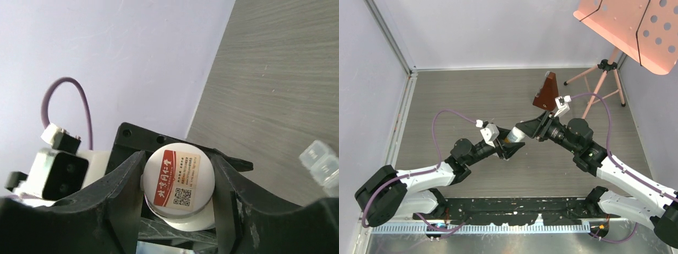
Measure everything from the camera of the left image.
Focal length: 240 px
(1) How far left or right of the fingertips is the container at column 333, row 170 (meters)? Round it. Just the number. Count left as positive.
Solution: -0.20
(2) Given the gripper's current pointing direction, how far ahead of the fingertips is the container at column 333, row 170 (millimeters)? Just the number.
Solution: 77
